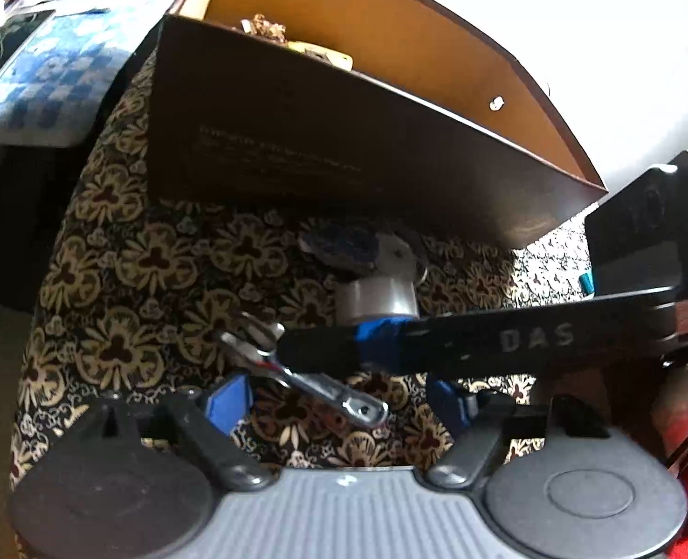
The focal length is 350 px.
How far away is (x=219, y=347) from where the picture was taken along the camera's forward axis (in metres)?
0.151

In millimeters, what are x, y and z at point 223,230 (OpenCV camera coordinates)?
(-65, -27, 179)

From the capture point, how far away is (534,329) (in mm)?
81

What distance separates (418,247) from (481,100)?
0.790 feet

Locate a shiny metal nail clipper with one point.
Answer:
(301,376)

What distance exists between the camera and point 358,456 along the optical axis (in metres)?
0.163

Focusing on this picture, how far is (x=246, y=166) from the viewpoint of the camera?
0.151 m

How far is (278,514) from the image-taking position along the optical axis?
47 millimetres

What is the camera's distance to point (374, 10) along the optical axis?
24.4 cm

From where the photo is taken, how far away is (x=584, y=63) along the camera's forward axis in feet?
1.932

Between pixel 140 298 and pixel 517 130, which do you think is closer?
pixel 140 298

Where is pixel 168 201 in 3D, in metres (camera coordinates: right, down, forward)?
(-0.096, -0.043, 0.170)

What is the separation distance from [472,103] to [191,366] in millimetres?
393

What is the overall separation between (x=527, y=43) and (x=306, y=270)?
79.3 cm

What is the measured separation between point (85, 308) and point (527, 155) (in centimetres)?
22.4

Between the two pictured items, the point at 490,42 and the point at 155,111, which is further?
the point at 490,42

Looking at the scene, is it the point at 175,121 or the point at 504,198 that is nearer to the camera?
the point at 175,121

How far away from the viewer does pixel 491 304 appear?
10.23 inches
